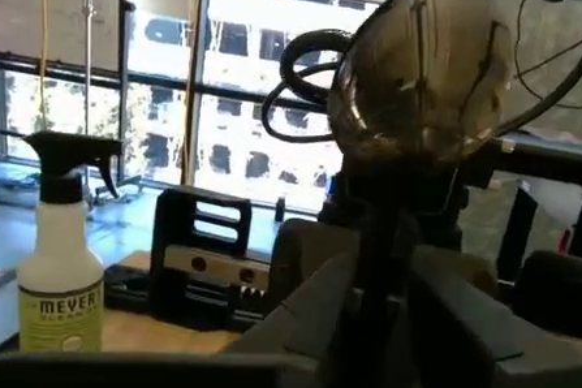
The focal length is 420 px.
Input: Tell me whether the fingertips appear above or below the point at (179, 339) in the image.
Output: above
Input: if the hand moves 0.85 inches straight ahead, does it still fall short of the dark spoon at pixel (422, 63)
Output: no
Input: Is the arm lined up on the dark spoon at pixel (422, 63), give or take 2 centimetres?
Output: no
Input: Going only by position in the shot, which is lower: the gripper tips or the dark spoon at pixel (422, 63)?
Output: the gripper tips
